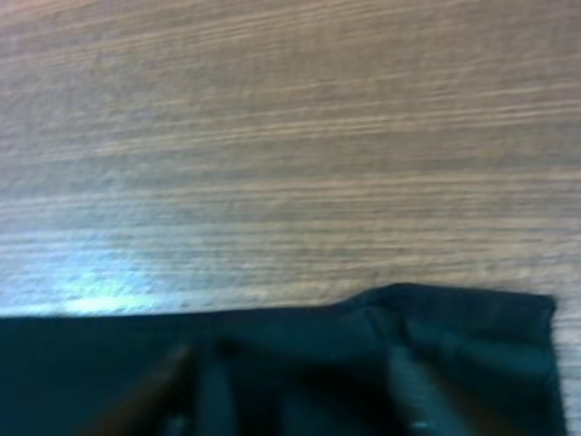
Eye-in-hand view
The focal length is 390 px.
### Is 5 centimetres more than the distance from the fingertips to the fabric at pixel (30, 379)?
nope

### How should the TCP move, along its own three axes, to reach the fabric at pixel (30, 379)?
left by 8.4 centimetres, down by 2.4 centimetres and forward by 1.5 centimetres

